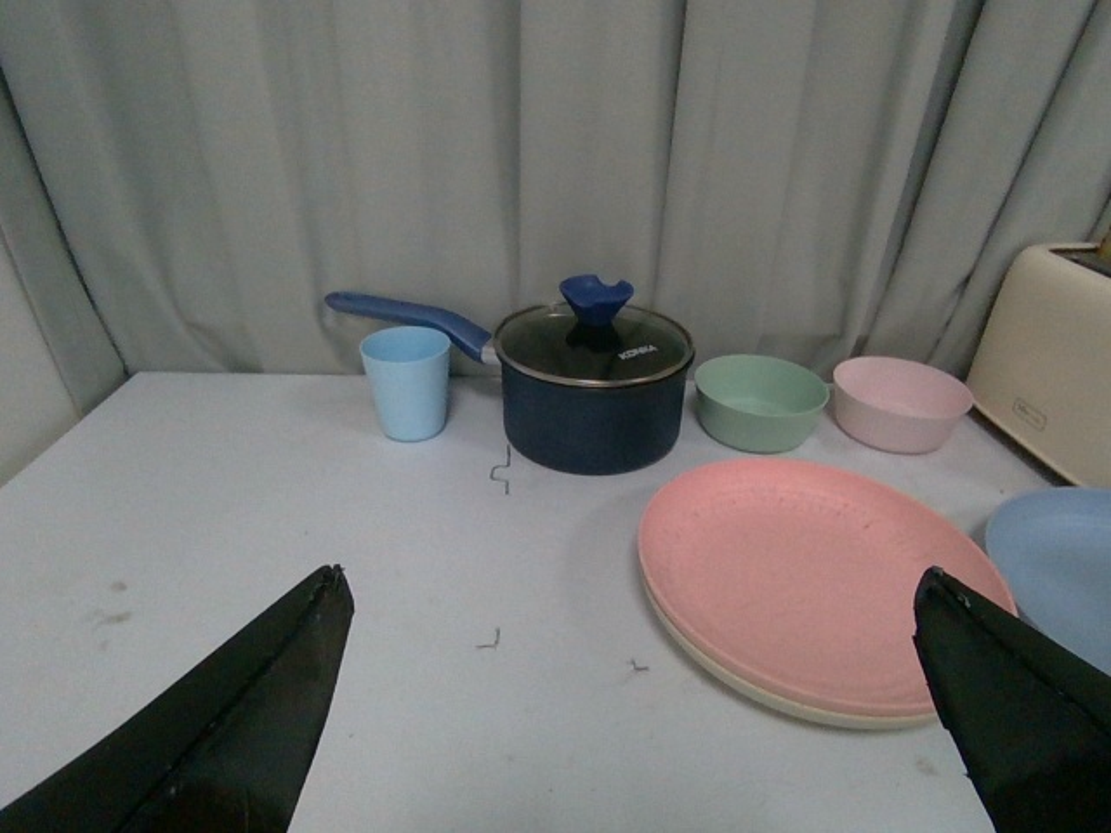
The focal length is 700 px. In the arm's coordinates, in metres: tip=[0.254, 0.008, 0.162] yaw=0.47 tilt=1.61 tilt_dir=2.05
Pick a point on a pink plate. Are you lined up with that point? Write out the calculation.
Pink plate: at (808, 575)
Where the gripper would land, going straight down: below the image
Gap right in the image ≈ 0.168 m
Gap up in the image ≈ 0.284 m
Image right, in the arm's axes = (cos(yaw), sin(yaw)) = (cos(0.47), sin(0.47)) = (0.892, 0.453)
Image up, in the arm's axes = (-sin(yaw), cos(yaw)) = (-0.453, 0.892)
Move = gap right × image right + gap up × image up = 0.168 × (0.892, 0.453) + 0.284 × (-0.453, 0.892) = (0.021, 0.329) m
New position = tip + move = (0.254, 0.008) + (0.021, 0.329) = (0.275, 0.337) m
Distance to move = √(0.021² + 0.329²) = 0.330 m
Lined up (within 0.02 m)? 0.330 ≥ 0.02, so no
